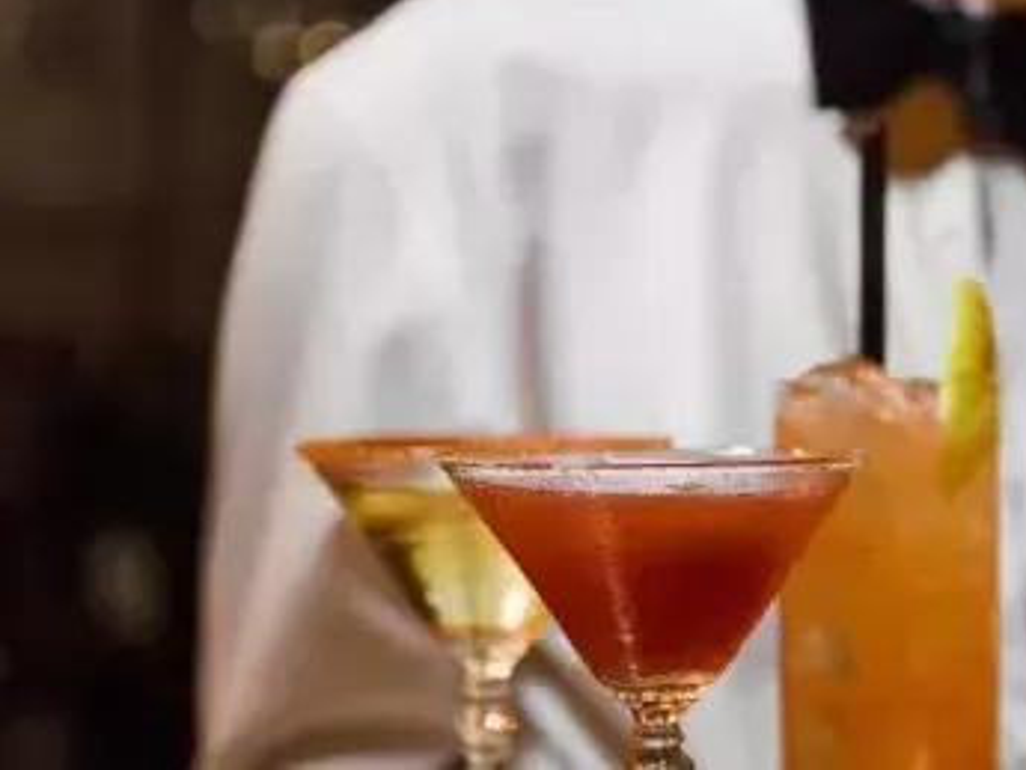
The vector from the drink garnish at (970,390) to the point at (628,295) has a length of 0.18 meters.
The black straw has a depth from the camera of 1.21 meters.
The depth of the martini glass rim at (661,462) is 1.08 meters.
The segment joining the black straw at (872,245) and the point at (730,191) has a length of 0.14 meters.
